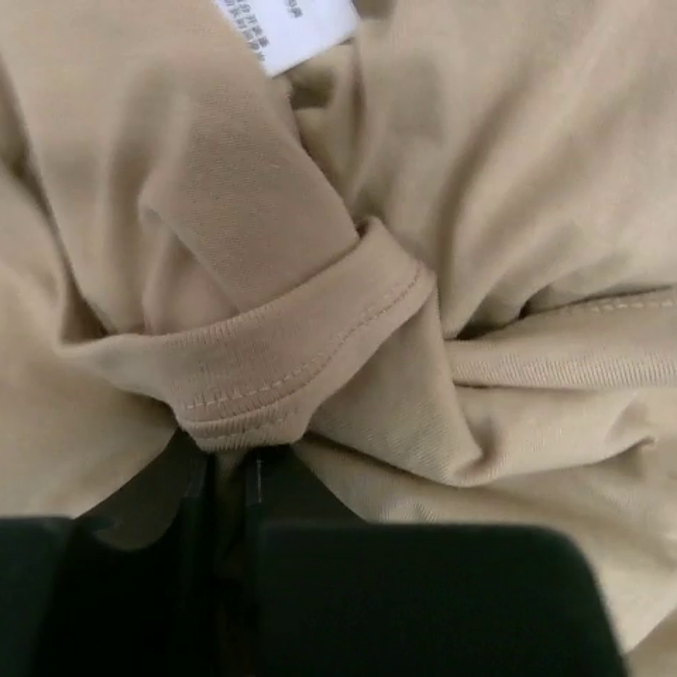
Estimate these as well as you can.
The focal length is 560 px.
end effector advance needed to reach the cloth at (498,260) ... 0.014m
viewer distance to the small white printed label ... 0.135m
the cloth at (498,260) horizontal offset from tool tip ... right 0.060m
